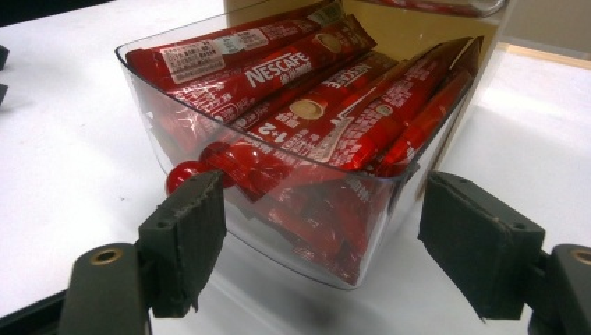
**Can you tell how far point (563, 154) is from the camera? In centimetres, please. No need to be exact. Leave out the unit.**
21

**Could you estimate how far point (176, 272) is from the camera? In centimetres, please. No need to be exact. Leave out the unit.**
7

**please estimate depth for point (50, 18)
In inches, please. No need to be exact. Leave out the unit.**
14

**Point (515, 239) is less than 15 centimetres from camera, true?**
Yes

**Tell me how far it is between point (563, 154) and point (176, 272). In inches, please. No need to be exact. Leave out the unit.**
10

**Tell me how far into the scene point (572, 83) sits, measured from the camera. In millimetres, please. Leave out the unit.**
280

